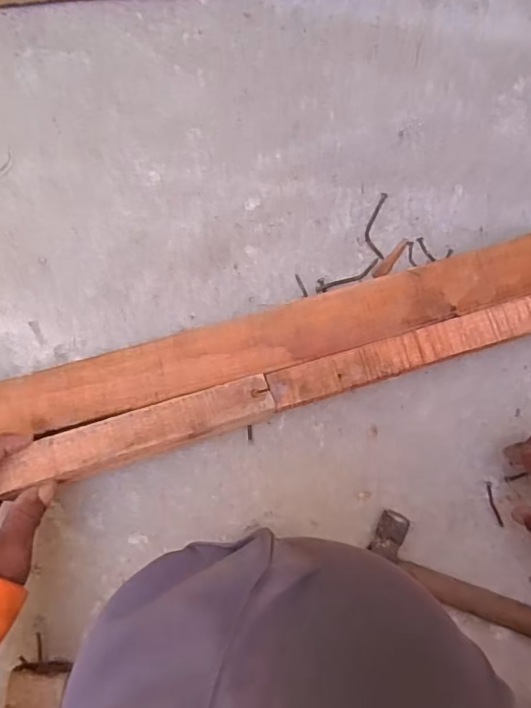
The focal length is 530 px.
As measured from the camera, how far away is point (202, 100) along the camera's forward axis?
1.760 ft

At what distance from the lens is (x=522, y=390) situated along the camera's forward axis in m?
0.524

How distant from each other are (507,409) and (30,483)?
44.2 centimetres

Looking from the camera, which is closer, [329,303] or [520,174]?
[329,303]

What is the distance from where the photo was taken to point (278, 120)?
1.768 feet

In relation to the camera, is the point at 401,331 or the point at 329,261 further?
the point at 329,261

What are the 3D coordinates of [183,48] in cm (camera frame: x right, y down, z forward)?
(-8.1, -30.5, 53.9)

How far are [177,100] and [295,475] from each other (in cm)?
38.9

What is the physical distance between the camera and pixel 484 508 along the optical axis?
52.3cm

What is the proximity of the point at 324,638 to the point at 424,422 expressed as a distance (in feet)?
1.268

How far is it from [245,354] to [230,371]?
21 mm

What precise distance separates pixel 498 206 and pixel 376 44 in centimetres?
20.8

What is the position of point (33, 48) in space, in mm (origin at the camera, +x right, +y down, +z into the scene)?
(-224, -295, 530)

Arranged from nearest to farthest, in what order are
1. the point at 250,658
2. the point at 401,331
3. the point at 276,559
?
the point at 250,658 → the point at 276,559 → the point at 401,331

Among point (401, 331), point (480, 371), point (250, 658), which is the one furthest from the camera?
point (480, 371)

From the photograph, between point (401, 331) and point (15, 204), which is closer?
point (401, 331)

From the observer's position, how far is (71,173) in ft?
1.744

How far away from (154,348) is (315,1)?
389mm

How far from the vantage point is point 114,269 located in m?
0.526

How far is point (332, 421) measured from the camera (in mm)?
522

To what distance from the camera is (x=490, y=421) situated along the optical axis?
523mm

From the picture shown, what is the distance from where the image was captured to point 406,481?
1.712 ft

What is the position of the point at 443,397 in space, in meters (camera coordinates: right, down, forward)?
(0.179, 0.044, 0.522)
